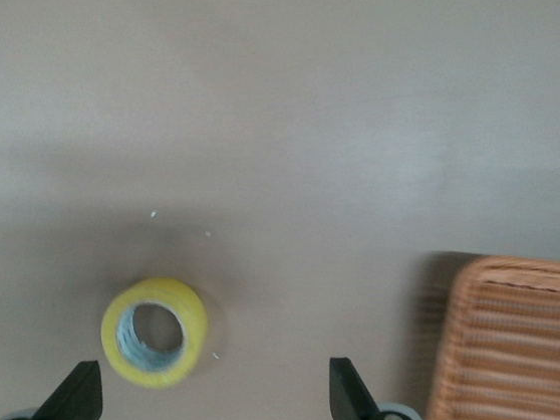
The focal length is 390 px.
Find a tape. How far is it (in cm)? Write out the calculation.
Position in the image: (151, 368)
Edges: (154, 278), (154, 387)
Span in pixels = 387 - 278 = 109 px
True span ≈ 11.5 cm
Distance from the camera = focal length * true span / span in pixels = 390 * 11.5 / 109 = 41.1 cm
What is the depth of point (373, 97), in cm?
41.2
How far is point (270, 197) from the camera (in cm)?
43.1
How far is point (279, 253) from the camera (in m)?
0.436
